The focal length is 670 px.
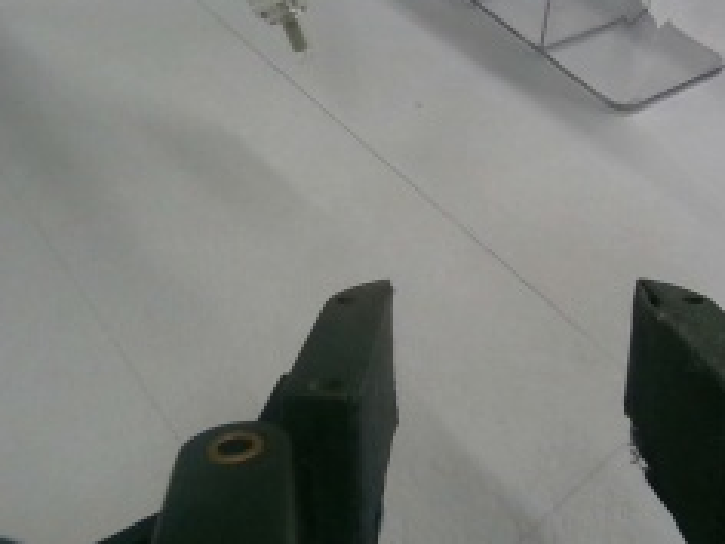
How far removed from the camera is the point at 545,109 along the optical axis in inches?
8.73

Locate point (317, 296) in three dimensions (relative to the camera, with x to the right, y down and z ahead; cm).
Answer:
(-1.1, 0.6, 17.7)

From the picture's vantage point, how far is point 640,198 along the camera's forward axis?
0.193 meters

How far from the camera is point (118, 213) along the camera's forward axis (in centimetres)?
19.9

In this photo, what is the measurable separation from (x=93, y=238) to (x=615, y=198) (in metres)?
0.149

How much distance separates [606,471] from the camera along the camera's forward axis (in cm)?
14.1

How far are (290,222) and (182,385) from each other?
56 mm

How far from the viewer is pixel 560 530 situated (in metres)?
0.134

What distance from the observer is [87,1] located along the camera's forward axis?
0.896 feet

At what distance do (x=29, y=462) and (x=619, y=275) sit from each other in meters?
0.148

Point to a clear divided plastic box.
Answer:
(603, 7)

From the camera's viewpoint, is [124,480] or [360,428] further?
[124,480]

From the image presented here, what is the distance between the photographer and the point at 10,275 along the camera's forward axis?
18.7 cm

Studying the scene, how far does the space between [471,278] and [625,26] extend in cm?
9.7

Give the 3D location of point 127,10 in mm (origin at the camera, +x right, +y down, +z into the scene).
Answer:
(-87, -98, 268)

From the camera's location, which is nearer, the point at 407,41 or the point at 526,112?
the point at 526,112

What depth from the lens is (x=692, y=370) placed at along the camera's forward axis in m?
0.075

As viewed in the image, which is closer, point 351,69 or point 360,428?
point 360,428
